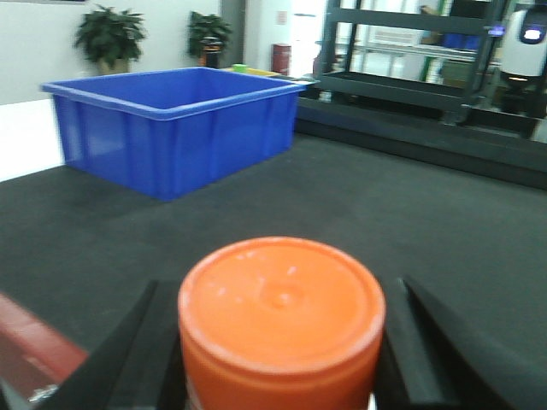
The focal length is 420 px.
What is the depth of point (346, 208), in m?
0.792
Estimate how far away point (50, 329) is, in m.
0.464
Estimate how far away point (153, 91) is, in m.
1.065
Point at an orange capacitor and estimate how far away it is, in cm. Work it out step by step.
Pixel: (282, 308)
Endpoints: (179, 323), (385, 323)
Span in pixels = 385 - 179 = 206 px
True span ≈ 4.2 cm
Distance = focal length * true span / span in pixels = 420 * 4.2 / 206 = 8.6 cm
